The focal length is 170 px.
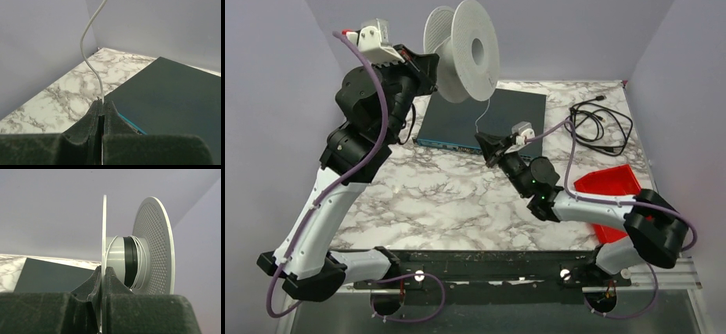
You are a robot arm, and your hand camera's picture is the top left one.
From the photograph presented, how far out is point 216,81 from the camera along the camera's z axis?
47.8cm

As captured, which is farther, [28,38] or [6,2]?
[28,38]

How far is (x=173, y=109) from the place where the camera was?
43.0cm

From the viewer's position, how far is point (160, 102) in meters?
0.454

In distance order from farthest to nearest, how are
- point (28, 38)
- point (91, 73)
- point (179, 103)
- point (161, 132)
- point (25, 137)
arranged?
point (91, 73) → point (28, 38) → point (179, 103) → point (161, 132) → point (25, 137)

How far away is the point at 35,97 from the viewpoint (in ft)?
2.125

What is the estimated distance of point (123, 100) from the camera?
487mm

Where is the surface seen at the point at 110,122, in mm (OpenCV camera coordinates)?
(0, 22, 93)

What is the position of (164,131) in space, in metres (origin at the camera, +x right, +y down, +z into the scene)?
(0.123, 0.112, 0.386)

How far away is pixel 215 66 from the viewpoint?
578 mm

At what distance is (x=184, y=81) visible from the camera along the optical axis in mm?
500

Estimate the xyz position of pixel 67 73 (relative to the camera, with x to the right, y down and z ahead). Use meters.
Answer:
(-0.186, -0.039, 0.738)

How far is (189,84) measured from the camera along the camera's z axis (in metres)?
0.487

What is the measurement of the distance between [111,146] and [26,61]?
2.265 feet

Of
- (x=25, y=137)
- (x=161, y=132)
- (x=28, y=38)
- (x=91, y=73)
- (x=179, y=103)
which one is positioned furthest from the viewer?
(x=91, y=73)

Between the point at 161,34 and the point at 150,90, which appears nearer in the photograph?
the point at 150,90

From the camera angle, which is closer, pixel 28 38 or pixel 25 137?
pixel 25 137

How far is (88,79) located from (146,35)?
289mm

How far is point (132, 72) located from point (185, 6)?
0.922 ft

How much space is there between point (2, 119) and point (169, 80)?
22.57 inches

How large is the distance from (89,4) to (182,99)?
59.1 centimetres

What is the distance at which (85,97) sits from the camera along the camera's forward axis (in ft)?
1.950

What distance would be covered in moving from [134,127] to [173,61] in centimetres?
29.9
